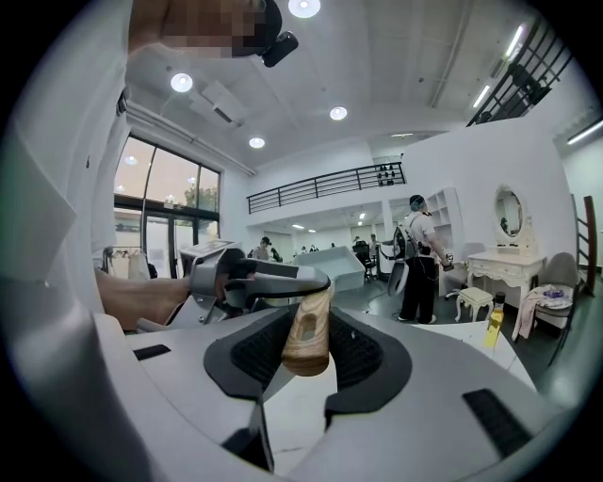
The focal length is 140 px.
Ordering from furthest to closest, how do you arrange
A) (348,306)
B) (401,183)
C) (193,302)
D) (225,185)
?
(225,185) > (401,183) > (348,306) > (193,302)

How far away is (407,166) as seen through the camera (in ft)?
11.421

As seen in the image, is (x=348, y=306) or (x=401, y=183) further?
(x=401, y=183)

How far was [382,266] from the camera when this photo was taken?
3.497 meters

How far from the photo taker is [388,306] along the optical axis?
2145 mm

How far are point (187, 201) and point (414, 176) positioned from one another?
6.867m

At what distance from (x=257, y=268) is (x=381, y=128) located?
6489 millimetres

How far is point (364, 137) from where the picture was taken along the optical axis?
441.1 centimetres

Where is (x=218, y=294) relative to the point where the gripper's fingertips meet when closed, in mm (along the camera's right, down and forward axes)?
(-85, 3, 23)

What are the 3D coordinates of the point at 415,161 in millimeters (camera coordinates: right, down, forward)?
(2898, -2095, 2935)

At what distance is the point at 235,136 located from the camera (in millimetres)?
4364

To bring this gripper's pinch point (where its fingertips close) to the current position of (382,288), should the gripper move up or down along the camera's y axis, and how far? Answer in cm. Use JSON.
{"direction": "down", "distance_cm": 108.2}

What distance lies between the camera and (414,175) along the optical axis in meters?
3.201

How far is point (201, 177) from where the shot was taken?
4147mm

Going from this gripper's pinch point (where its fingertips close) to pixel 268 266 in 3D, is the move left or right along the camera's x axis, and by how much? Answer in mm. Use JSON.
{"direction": "left", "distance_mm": 36}

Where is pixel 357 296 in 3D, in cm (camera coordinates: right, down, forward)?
(110.6, 121.6, 288.1)

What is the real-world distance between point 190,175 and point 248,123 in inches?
105.82

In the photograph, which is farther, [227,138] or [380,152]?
[380,152]

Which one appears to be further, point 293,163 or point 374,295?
point 293,163

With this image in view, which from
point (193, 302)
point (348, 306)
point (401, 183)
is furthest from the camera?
point (401, 183)

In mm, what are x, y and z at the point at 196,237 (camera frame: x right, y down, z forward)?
(-3564, -82, 3931)

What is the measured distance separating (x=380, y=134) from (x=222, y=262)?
636.1 cm

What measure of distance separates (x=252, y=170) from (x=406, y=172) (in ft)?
19.706

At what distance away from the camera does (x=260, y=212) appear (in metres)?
5.673

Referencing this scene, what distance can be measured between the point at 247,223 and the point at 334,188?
387.9 cm

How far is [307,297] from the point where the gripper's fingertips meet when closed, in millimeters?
34

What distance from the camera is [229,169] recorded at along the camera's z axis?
498.1 centimetres
